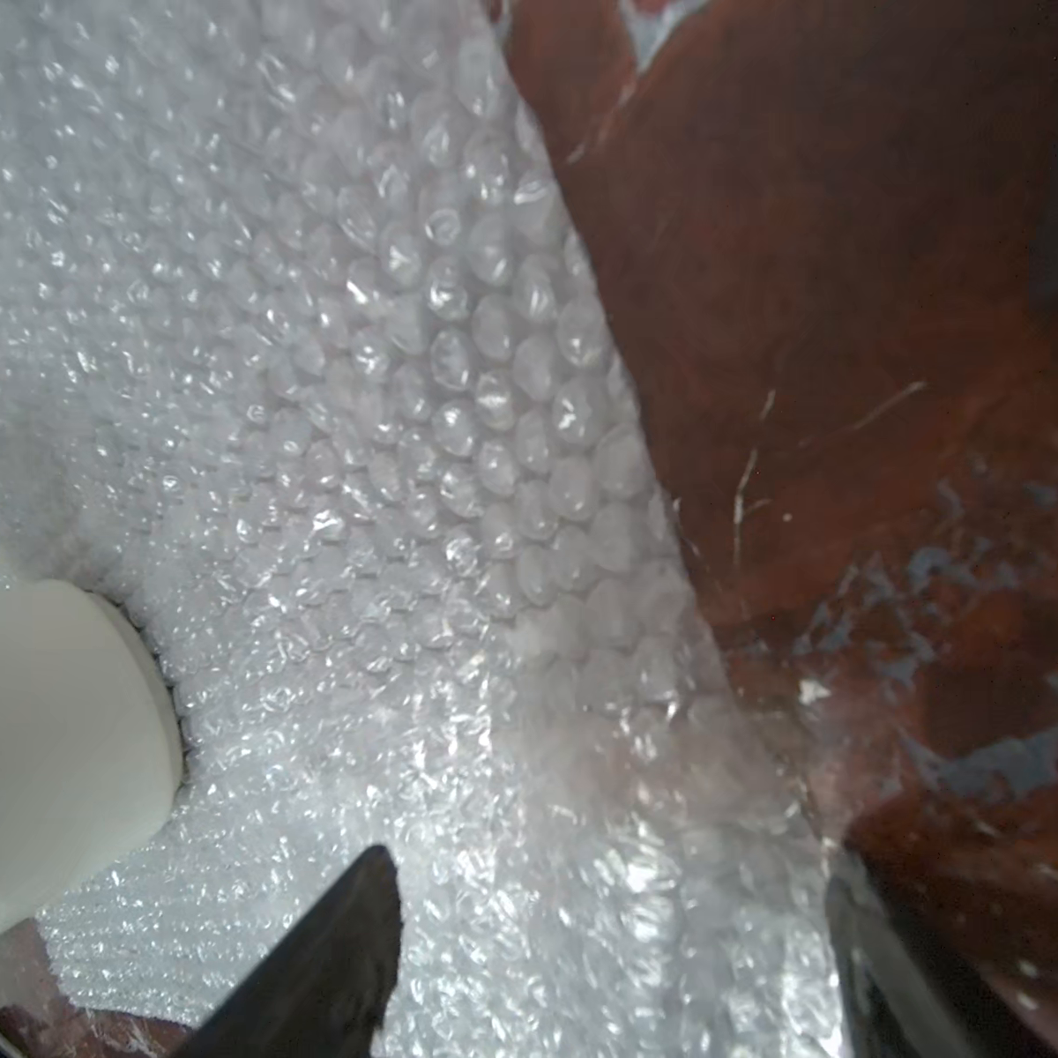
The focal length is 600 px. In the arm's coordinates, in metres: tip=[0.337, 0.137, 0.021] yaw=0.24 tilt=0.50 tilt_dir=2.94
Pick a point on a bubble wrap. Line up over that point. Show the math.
Bubble wrap: pixel (200, 350)
Spot straight below the gripper: (651, 804)
Error right in the image ≈ -0.112 m
Error up in the image ≈ 0.076 m
Image right, in the arm's axes = (cos(yaw), sin(yaw)) = (cos(0.24), sin(0.24)) = (0.971, 0.238)
Image up, in the arm's axes = (-sin(yaw), cos(yaw)) = (-0.238, 0.971)
Move = error right · image right + error up · image up = -0.112 · (0.971, 0.238) + 0.076 · (-0.238, 0.971) = (-0.127, 0.047) m
Goal = tip + move = (0.337, 0.137) + (-0.127, 0.047) = (0.210, 0.184) m
Length of the move = √((-0.127)² + 0.047²) = 0.135 m
Lined up before the move (within 0.02 m)? 0.135 ≥ 0.02, so no
